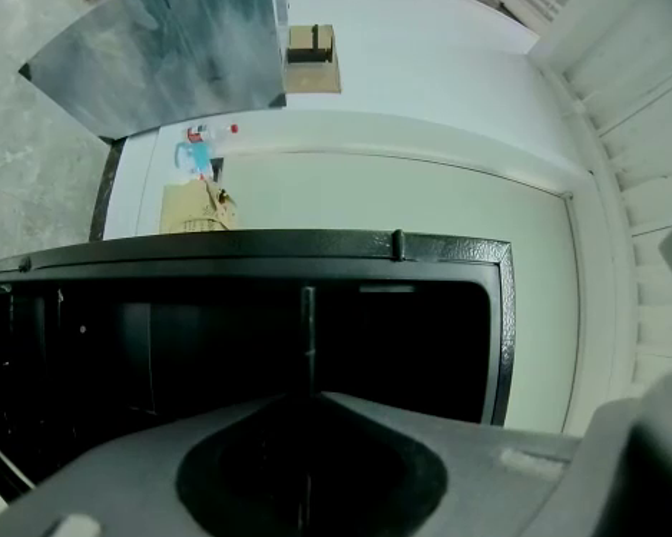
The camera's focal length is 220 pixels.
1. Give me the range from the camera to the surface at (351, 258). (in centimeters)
14.8 centimeters
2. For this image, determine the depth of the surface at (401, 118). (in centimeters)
71.6 centimeters
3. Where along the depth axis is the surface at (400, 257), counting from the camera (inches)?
5.9 inches
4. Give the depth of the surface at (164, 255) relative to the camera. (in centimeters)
12.6 centimeters
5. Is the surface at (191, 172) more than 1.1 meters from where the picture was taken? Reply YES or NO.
NO
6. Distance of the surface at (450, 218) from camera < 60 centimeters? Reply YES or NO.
NO
